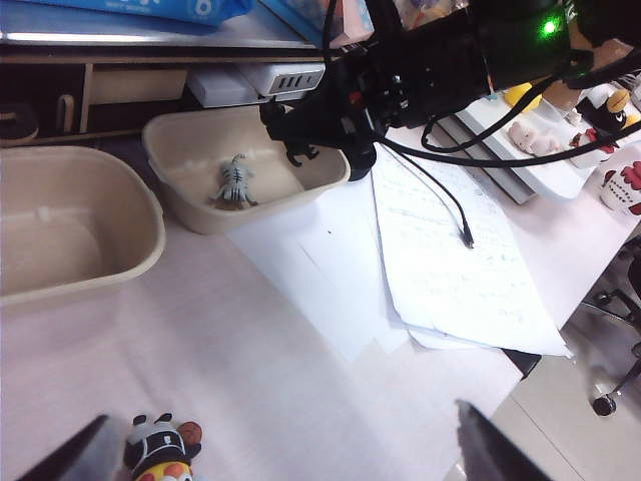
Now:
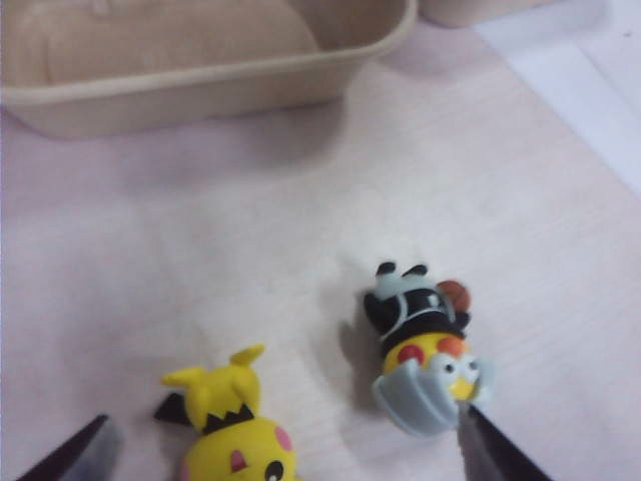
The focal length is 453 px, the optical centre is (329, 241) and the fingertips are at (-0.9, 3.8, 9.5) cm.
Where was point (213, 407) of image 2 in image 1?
out of view
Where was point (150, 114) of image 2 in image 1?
out of view
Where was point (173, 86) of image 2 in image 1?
out of view
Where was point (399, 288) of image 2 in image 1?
[147, 433]
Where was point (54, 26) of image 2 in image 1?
out of view
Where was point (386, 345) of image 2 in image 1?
[134, 476]
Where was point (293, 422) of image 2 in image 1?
out of view
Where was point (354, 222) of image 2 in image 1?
[121, 386]
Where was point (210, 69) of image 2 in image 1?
[6, 298]
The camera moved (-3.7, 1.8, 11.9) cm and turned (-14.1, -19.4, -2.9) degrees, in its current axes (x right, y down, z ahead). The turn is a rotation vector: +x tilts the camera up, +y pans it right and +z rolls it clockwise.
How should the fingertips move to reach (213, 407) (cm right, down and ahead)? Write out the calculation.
In image 1: out of view, so can't triangulate
Depth by eye: about 13.6 cm
Right of the camera = (x - centre x) * depth / focal length = (213 - 329) * 13.6 / 453 = -3.5 cm
Down from the camera = (y - centre y) * depth / focal length = (407 - 241) * 13.6 / 453 = 5.0 cm
Offset = (right, down, depth) - fingertips = (-3.5, 5.0, 13.6) - (-0.9, 3.8, 9.5) = (-2.6, 1.2, 4.1) cm
If I closed now, would that point be between the fingertips? no
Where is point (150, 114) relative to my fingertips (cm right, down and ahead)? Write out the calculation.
In image 1: out of view, so can't triangulate
Depth by eye: about 17.7 cm
Right of the camera = (x - centre x) * depth / focal length = (150 - 329) * 17.7 / 453 = -7.0 cm
Down from the camera = (y - centre y) * depth / focal length = (114 - 241) * 17.7 / 453 = -5.0 cm
Offset = (right, down, depth) - fingertips = (-7.0, -5.0, 17.7) - (-0.9, 3.8, 9.5) = (-6.1, -8.8, 8.2) cm
If I closed now, would that point be between the fingertips? no
